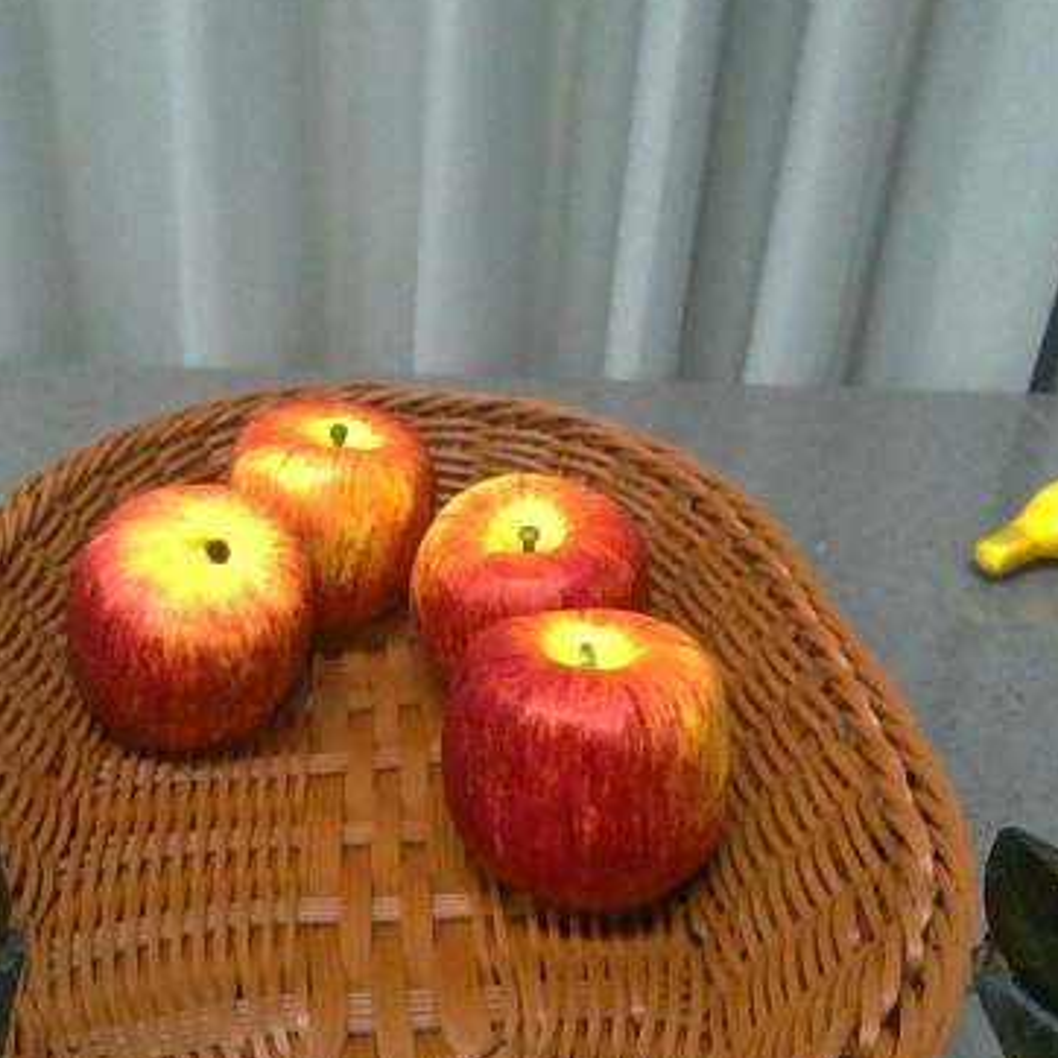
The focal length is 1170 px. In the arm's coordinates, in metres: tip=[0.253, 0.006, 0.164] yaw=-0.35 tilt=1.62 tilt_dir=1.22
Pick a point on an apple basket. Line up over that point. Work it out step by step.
Apple basket: at (308, 1056)
Going straight down, the gripper lands: below the image
Error right in the image ≈ -0.019 m
Error up in the image ≈ 0.095 m
Image right, in the arm's axes = (cos(yaw), sin(yaw)) = (cos(-0.35), sin(-0.35)) = (0.939, -0.343)
Image up, in the arm's axes = (-sin(yaw), cos(yaw)) = (0.343, 0.939)
Move = error right × image right + error up × image up = -0.019 × (0.939, -0.343) + 0.095 × (0.343, 0.939) = (0.015, 0.096) m
New position = tip + move = (0.253, 0.006) + (0.015, 0.096) = (0.268, 0.102) m
Length of the move = √(0.015² + 0.096²) = 0.097 m
Lined up already (within 0.02 m)? 0.097 ≥ 0.02, so no
